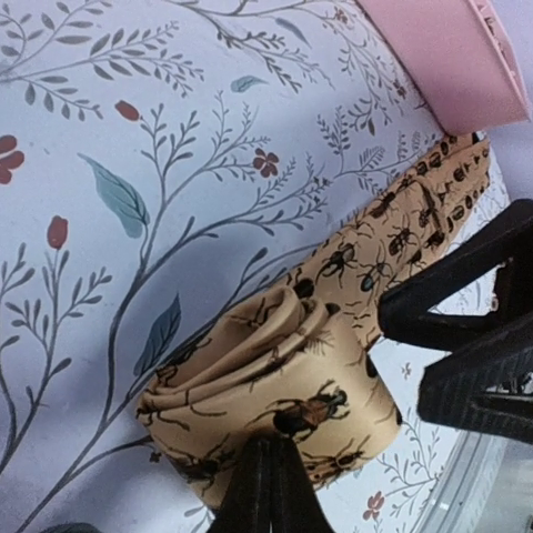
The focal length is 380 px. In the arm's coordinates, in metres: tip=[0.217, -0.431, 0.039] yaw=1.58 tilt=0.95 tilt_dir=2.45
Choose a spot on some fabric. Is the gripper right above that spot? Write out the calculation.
Fabric: at (281, 365)
Going straight down, the gripper lands at: (204, 431)
Gap right in the image ≈ -0.007 m (as if seen from straight overhead; perspective puts the point's pixel right of the landing spot)
Gap up in the image ≈ 0.025 m
Image right, in the arm's axes = (cos(yaw), sin(yaw)) = (cos(1.58), sin(1.58)) = (-0.009, 1.000)
Image up, in the arm's axes = (-sin(yaw), cos(yaw)) = (-1.000, -0.009)
Move = gap right * image right + gap up * image up = -0.007 * (-0.009, 1.000) + 0.025 * (-1.000, -0.009) = (-0.025, -0.007) m
Target = tip + move = (0.217, -0.431) + (-0.025, -0.007) = (0.192, -0.438) m
Length of the move = sqrt((-0.025)^2 + (-0.007)^2) = 0.026 m
Lined up (within 0.02 m)? 0.026 >= 0.02, so no
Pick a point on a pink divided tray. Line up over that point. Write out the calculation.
Pink divided tray: at (452, 43)
Going straight down, the gripper lands at: (204, 431)
Gap right in the image ≈ 0.170 m
Gap up in the image ≈ 0.250 m
Image right, in the arm's axes = (cos(yaw), sin(yaw)) = (cos(1.58), sin(1.58)) = (-0.009, 1.000)
Image up, in the arm's axes = (-sin(yaw), cos(yaw)) = (-1.000, -0.009)
Move = gap right * image right + gap up * image up = 0.170 * (-0.009, 1.000) + 0.250 * (-1.000, -0.009) = (-0.252, 0.168) m
Target = tip + move = (0.217, -0.431) + (-0.252, 0.168) = (-0.035, -0.263) m
Length of the move = sqrt((-0.252)^2 + 0.168^2) = 0.303 m
Lined up before the move (within 0.02 m)? 0.303 >= 0.02, so no
